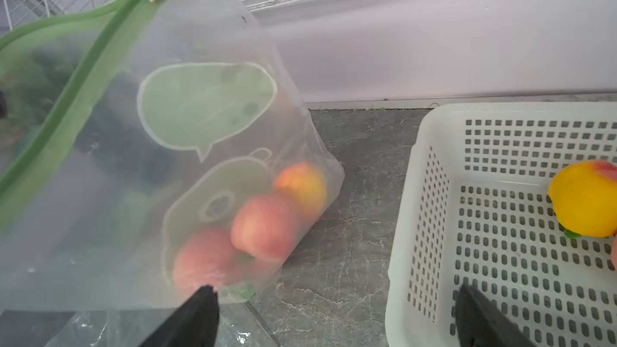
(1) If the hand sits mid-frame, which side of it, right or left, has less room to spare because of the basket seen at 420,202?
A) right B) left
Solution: A
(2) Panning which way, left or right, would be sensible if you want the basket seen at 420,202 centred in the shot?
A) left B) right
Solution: B
